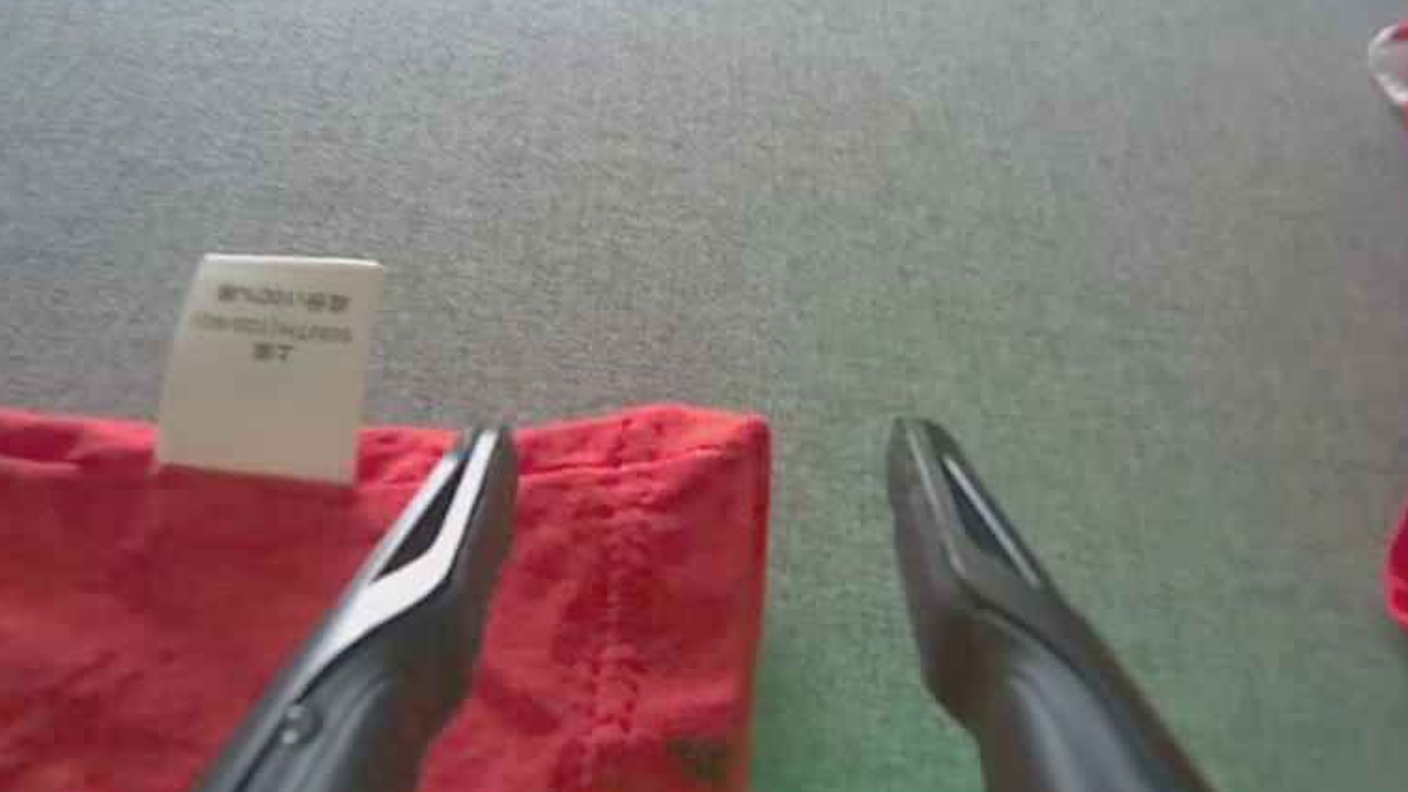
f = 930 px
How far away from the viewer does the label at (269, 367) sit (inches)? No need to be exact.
It's roughly 5 in from the lens.

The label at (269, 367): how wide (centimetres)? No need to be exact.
I'd put it at 3 cm.

